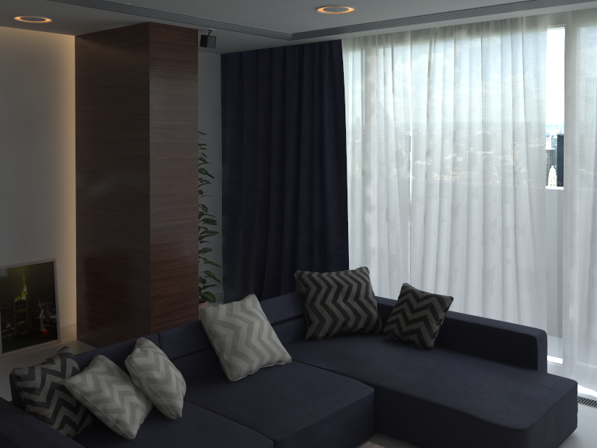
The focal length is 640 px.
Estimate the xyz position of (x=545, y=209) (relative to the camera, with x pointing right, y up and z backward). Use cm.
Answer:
(178, 11, -461)

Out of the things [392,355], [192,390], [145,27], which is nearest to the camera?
[192,390]

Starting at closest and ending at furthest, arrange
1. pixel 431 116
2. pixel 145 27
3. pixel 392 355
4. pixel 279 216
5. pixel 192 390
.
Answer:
pixel 192 390
pixel 392 355
pixel 145 27
pixel 431 116
pixel 279 216

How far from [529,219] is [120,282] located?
3111 mm

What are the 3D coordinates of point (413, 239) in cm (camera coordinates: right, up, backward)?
(93, -12, -526)

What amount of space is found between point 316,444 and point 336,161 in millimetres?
2813

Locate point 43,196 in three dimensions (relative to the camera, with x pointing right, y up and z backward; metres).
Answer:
(-2.11, 0.23, -5.33)

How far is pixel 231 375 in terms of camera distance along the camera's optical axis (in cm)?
376

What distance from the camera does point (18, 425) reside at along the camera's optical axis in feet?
9.30

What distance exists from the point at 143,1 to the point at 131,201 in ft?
5.29

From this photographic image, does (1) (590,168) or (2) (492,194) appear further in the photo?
(2) (492,194)

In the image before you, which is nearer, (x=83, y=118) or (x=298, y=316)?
(x=298, y=316)

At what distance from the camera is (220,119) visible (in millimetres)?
6517

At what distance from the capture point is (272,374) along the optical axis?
3.88 m

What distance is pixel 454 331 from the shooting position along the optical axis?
4366 mm

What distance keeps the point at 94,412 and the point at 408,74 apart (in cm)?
343

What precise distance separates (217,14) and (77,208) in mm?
2162

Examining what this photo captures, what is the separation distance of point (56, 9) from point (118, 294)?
2.20m

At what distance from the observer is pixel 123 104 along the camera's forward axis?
484 centimetres

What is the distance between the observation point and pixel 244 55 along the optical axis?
619 cm

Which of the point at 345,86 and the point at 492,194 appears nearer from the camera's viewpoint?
the point at 492,194

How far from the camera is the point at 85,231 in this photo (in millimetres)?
5350

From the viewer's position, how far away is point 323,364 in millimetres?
4114
